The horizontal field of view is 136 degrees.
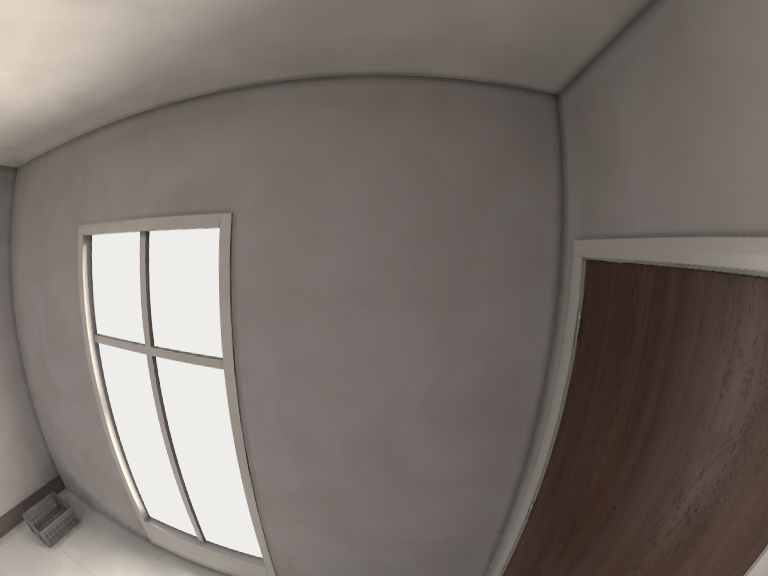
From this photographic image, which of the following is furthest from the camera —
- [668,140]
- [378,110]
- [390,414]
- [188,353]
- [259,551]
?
[259,551]

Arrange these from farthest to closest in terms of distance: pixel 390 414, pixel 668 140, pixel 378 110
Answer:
pixel 390 414
pixel 378 110
pixel 668 140

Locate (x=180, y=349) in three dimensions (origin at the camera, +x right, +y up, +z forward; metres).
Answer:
(-0.869, -0.263, 1.174)

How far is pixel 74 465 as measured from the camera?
1.320m

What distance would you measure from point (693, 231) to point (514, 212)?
0.618m

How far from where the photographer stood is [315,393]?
1092mm

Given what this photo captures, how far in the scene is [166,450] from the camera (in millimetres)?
1255

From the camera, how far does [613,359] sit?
0.659 m

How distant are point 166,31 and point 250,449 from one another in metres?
1.507

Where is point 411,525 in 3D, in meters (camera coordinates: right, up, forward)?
(0.120, -1.040, 1.146)

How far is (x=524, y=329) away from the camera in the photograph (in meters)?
1.022

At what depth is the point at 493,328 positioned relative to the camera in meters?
1.028

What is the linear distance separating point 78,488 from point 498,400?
3082 mm

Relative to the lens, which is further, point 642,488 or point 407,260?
point 407,260

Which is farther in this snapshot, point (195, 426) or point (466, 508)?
point (195, 426)

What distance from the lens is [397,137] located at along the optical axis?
97.6 cm

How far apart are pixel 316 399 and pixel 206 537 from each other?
1.403 metres

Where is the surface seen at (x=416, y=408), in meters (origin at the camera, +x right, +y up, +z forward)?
(0.114, -0.423, 1.076)

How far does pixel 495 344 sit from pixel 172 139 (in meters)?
1.466

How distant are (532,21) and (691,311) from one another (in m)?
0.760

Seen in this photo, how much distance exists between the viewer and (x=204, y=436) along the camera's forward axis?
1.220 m

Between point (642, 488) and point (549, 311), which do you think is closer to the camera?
point (642, 488)

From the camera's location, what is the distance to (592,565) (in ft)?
1.607
